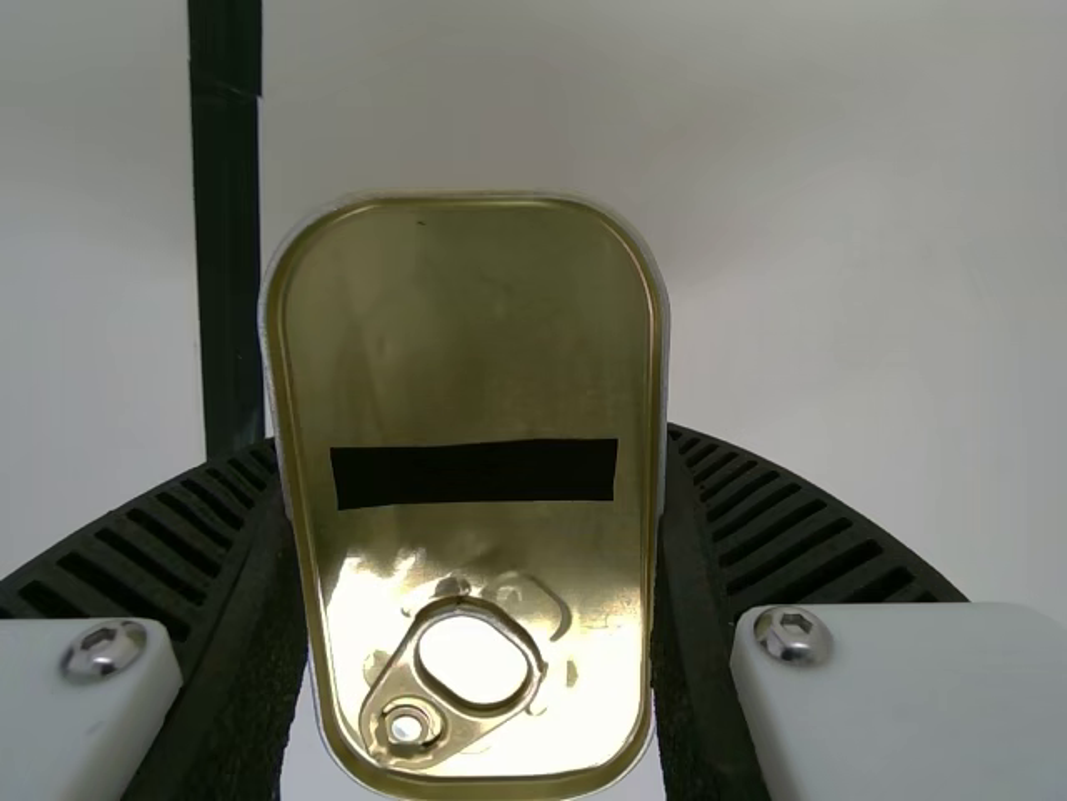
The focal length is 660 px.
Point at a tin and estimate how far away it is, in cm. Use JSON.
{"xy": [469, 351], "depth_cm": 8.9}
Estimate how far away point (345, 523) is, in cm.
9.3
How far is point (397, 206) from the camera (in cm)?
8.5
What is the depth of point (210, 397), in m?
0.195
